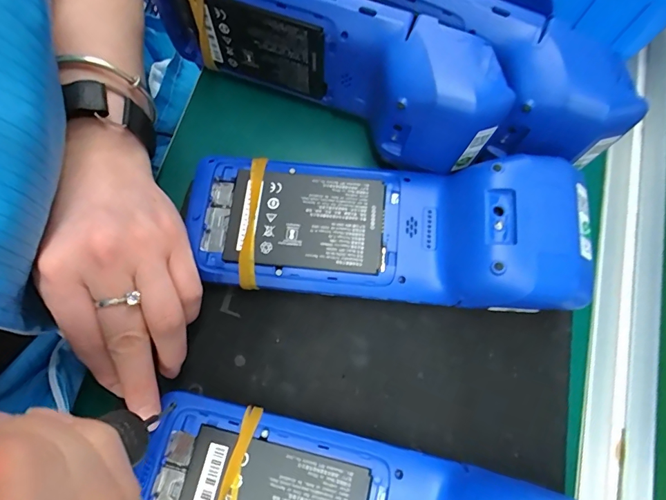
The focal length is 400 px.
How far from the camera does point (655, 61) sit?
0.294m

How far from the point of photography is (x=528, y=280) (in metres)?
0.194

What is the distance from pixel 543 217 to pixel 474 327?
75mm

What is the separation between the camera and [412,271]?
224mm

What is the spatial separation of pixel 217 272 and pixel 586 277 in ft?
0.650

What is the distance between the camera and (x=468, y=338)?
0.235 metres

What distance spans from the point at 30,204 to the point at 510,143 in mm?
248

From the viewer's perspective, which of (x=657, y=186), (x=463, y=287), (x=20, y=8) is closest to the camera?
(x=20, y=8)

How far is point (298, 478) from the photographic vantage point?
7.78 inches

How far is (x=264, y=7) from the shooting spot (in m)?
0.222

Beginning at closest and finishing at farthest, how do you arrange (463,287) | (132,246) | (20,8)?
(20,8) < (132,246) < (463,287)

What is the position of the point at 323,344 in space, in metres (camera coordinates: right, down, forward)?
(-0.005, 0.055, 0.234)

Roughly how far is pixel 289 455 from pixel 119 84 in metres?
0.225

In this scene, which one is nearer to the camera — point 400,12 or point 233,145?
point 400,12

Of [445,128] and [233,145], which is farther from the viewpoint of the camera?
[233,145]

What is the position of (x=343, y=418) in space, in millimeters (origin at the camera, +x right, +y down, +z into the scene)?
(6, 95, 222)

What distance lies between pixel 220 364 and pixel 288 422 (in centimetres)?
5.2

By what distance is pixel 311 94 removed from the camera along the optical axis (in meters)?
0.273

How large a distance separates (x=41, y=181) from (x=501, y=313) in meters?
0.240

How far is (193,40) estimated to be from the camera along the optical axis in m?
0.266

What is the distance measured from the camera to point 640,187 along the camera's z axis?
0.943 ft

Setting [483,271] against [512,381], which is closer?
[483,271]

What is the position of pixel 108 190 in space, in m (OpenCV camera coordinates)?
(-0.115, -0.030, 0.203)
